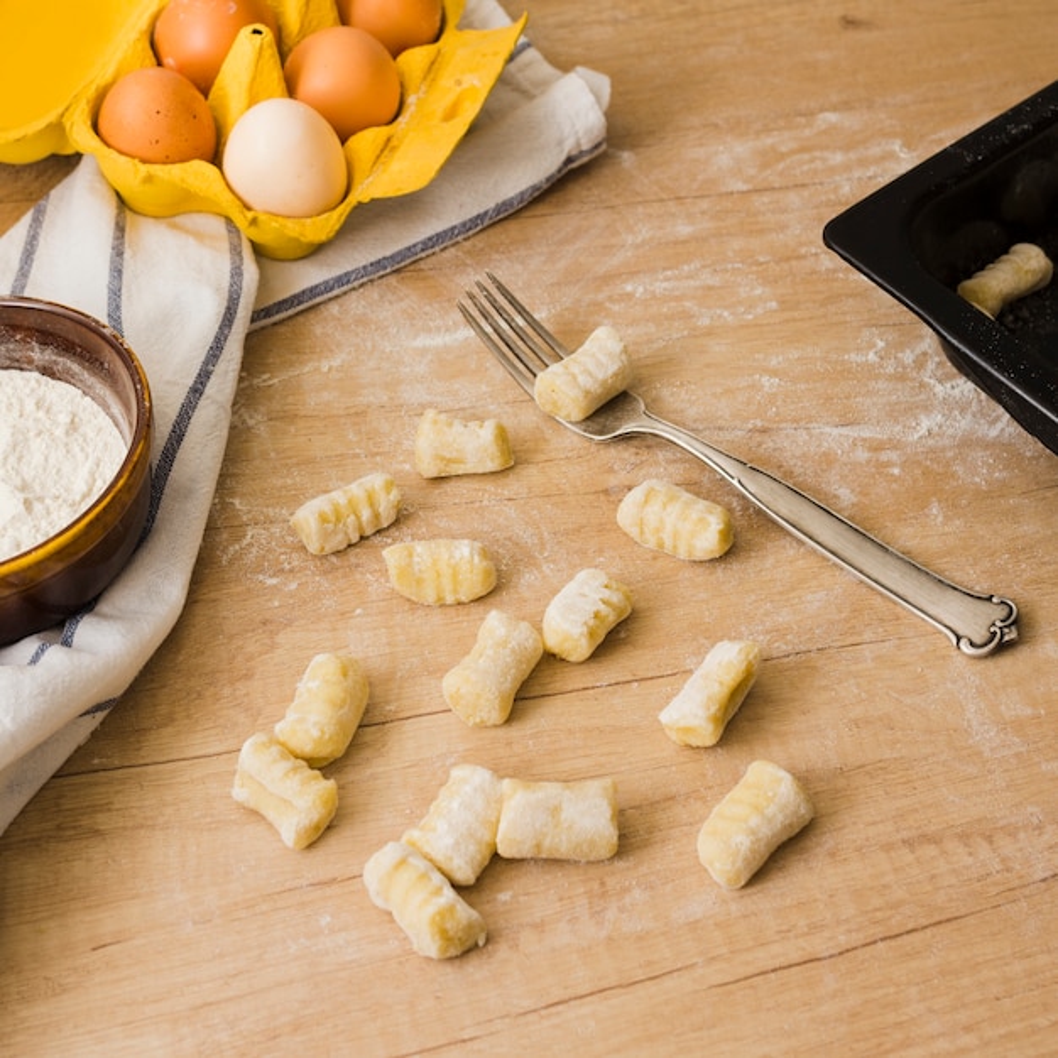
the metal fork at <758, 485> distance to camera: 23.9in
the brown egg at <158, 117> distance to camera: 25.8in
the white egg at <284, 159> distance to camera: 25.7in
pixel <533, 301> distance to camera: 26.8in
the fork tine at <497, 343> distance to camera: 25.8in
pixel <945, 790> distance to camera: 22.0in
